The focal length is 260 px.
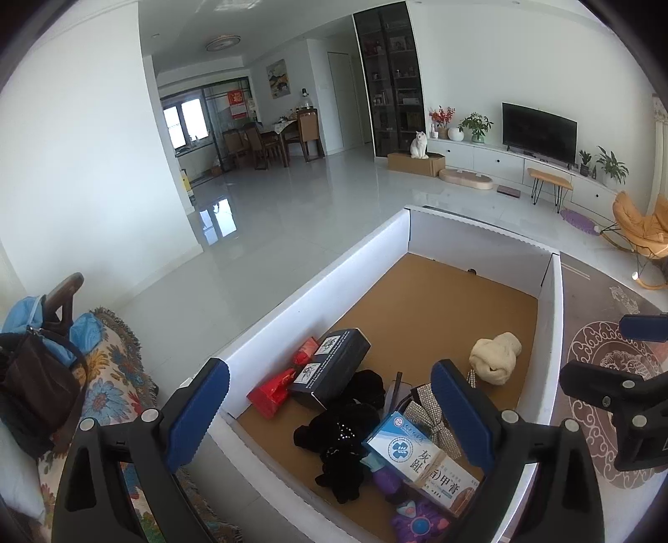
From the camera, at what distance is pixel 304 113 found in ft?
10.870

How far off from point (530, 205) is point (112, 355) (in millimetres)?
2919

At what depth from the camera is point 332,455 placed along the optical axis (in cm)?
19.0

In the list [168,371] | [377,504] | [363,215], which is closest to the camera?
[377,504]

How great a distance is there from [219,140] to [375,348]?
5.336 metres

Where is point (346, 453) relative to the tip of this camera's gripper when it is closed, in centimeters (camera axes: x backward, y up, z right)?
(-5.6, -10.2, 1.6)

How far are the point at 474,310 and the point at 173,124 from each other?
529.4 centimetres

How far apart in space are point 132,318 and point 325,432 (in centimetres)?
162.5

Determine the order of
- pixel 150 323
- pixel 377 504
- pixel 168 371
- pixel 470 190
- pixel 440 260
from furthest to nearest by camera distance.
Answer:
pixel 470 190, pixel 150 323, pixel 168 371, pixel 440 260, pixel 377 504

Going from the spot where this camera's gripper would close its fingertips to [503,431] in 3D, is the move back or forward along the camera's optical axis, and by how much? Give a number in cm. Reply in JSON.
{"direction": "back", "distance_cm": 7.6}

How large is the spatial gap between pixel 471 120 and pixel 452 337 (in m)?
2.920

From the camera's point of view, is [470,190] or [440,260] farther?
[470,190]

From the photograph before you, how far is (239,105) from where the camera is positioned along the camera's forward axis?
13.238 feet

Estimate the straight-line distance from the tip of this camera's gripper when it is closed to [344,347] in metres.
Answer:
0.127

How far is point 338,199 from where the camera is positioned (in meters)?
2.199

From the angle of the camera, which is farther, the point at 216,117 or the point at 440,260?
the point at 216,117

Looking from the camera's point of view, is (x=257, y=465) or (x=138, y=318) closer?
(x=257, y=465)

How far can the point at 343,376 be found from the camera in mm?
243

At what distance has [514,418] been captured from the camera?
2.27 inches

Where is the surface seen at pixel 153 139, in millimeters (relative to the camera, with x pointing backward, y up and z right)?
(-1114, 933, -1077)

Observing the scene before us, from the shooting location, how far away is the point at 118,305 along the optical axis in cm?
131.8

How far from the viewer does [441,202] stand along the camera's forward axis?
1.931 meters

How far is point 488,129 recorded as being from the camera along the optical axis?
1.978 metres

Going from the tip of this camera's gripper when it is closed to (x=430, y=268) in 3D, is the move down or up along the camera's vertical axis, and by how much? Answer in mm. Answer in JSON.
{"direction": "up", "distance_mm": 74}

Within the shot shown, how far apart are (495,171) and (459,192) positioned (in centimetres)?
64.5

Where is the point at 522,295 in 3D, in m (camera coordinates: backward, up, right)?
(-0.338, -0.008, 0.324)

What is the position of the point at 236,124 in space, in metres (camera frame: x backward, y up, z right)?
(-4.180, 3.355, -1.851)
